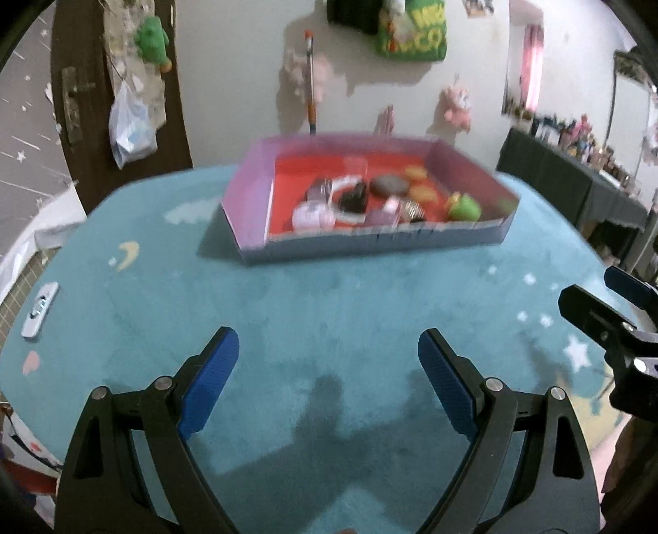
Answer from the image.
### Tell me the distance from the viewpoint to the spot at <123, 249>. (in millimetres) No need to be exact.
267 mm

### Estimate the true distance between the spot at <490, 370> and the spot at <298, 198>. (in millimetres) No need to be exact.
301 mm

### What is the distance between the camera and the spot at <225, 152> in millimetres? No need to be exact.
1212 mm

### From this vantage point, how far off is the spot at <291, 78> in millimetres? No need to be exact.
911 mm

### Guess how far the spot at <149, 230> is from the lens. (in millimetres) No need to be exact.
298 mm

